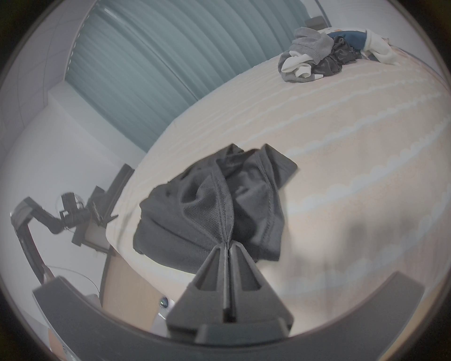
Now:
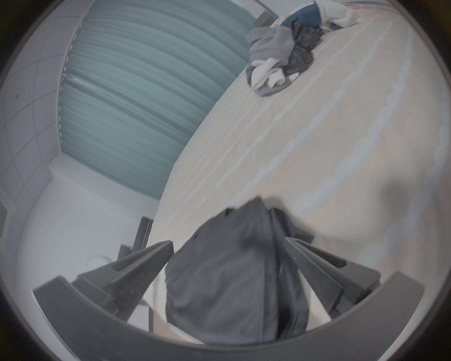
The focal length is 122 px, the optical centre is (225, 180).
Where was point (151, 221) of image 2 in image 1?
[132, 169]
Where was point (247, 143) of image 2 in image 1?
[261, 109]
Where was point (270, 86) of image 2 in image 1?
[297, 75]
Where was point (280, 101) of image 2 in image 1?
[299, 89]
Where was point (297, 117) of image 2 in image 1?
[308, 102]
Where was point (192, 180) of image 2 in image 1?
[194, 131]
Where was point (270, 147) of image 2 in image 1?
[280, 114]
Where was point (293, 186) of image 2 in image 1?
[290, 140]
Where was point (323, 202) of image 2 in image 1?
[310, 151]
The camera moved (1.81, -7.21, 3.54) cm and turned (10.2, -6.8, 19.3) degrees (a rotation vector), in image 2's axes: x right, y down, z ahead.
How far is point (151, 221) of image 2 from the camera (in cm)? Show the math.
Match in image 1: (132, 169)
Lens distortion: too large to triangulate
Estimated depth: about 210.6 cm
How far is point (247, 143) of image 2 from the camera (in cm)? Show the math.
Match in image 1: (261, 109)
Lens distortion: too large to triangulate
Estimated depth: about 25.3 cm
